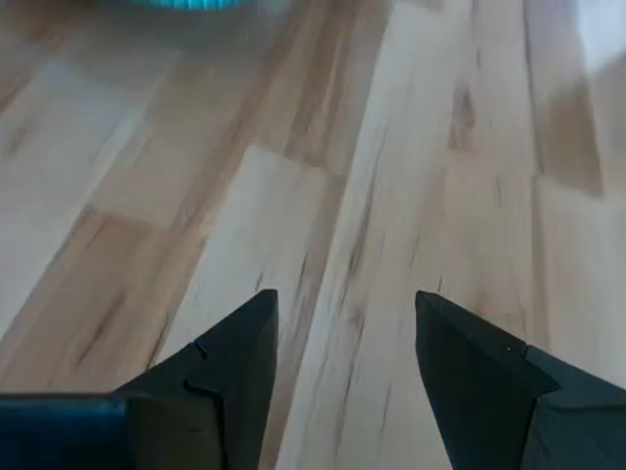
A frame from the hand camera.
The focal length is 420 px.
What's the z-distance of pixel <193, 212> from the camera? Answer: 15.7 cm.
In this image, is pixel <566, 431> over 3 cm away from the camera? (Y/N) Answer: Y.
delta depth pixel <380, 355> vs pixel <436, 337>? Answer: 5.9 cm.
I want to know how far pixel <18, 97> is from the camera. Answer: 16.1 cm.
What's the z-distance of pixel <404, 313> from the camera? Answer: 15.8 cm.
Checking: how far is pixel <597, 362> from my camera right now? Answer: 16.7 cm.
